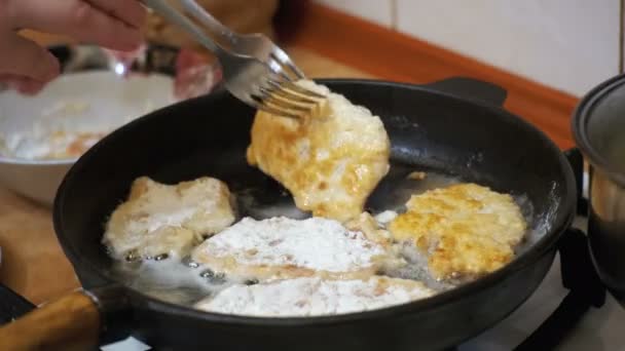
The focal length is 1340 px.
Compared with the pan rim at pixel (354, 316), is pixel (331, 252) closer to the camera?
No.
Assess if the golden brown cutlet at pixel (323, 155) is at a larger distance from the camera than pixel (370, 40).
No.
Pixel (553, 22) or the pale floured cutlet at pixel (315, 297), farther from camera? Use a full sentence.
From the camera's viewpoint, the farther of pixel (553, 22) and the pale floured cutlet at pixel (315, 297) is pixel (553, 22).
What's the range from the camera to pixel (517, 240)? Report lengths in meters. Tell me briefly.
The depth of pixel (517, 240) is 0.76 meters.
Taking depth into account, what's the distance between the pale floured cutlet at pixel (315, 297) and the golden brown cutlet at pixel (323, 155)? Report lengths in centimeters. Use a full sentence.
The straight-line distance between the pale floured cutlet at pixel (315, 297) and the golden brown cutlet at pixel (323, 155) is 15 centimeters.
